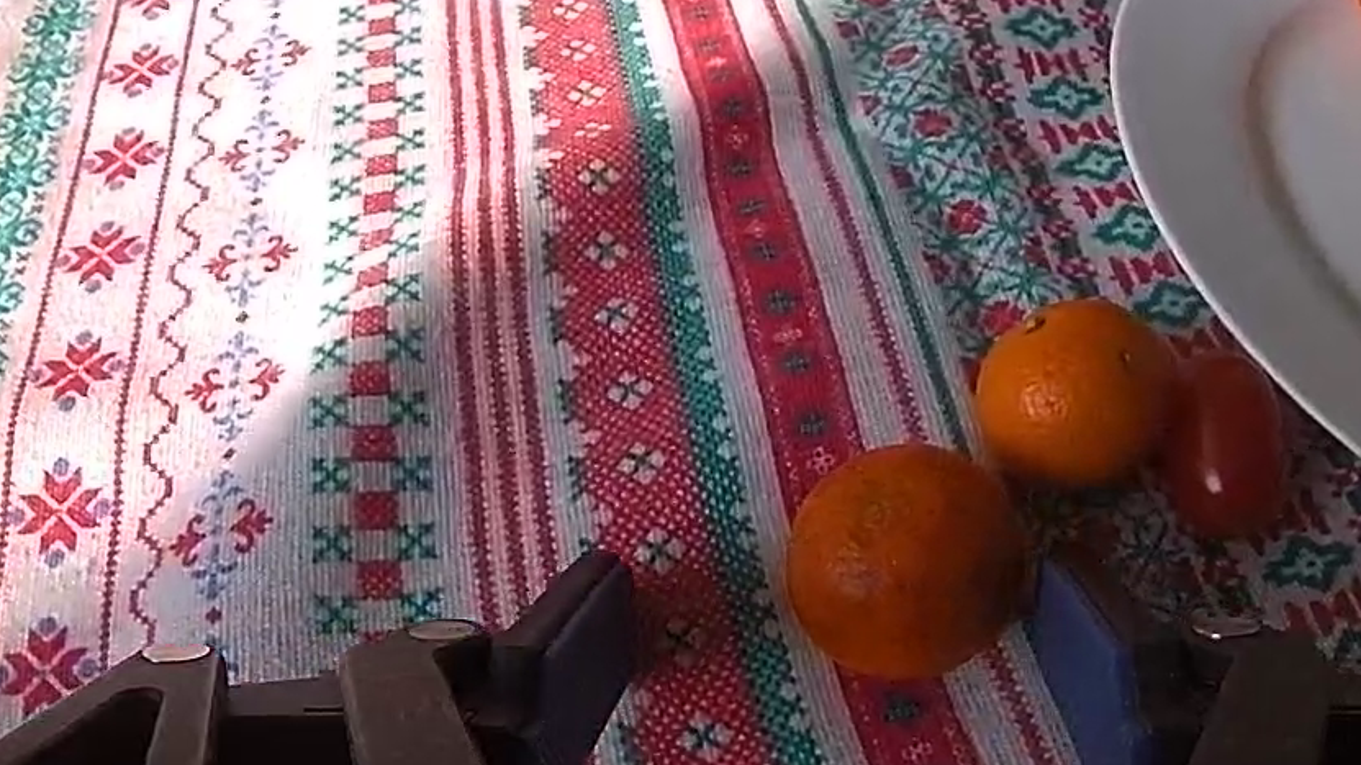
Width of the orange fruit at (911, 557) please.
I'd estimate 3.2 cm.
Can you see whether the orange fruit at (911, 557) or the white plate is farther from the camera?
It would be the white plate.
